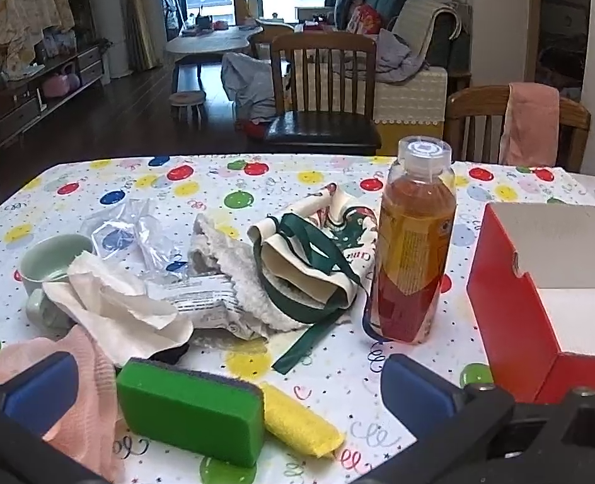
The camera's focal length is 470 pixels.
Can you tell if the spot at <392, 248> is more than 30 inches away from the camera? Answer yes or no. no
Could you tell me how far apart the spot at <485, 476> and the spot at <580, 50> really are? I'd say 394.0 centimetres.
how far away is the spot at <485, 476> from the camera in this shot Roughly 5.9 centimetres.
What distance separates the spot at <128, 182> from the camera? Depth: 74.1 centimetres.
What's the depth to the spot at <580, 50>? Maybe 295.3 centimetres.
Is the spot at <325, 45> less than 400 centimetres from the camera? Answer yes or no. yes
